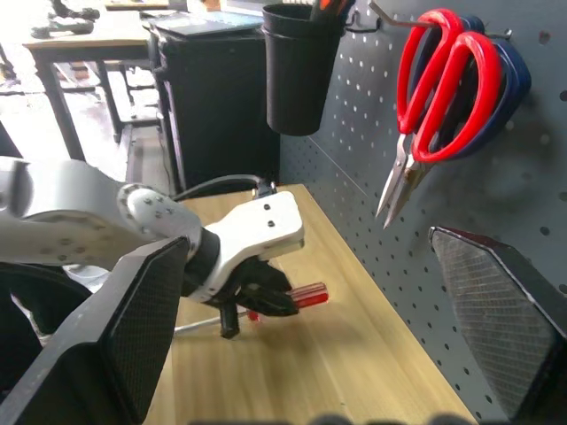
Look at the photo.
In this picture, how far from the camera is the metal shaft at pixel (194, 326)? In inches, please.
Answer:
14.8
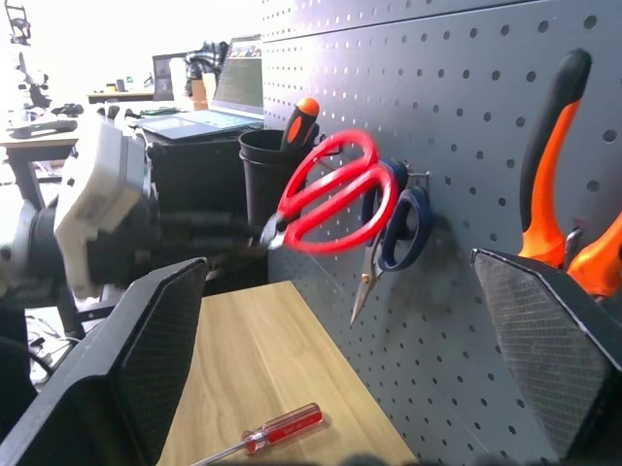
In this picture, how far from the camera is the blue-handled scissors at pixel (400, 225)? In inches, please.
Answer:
11.9
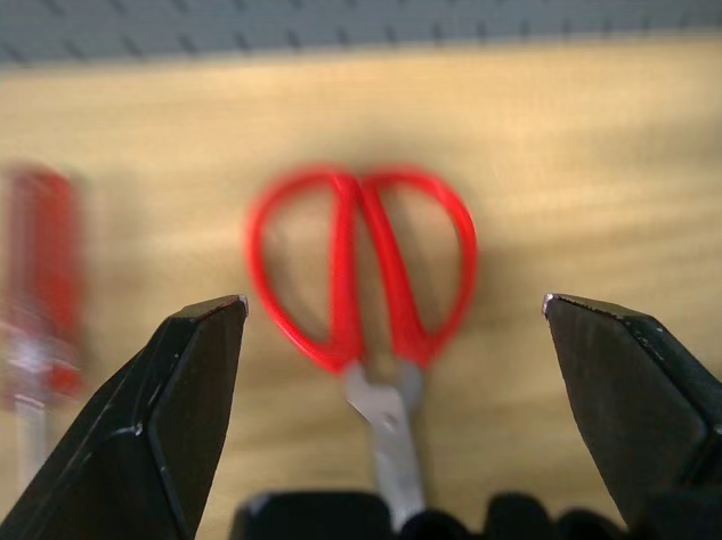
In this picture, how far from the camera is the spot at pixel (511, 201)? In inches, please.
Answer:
7.2
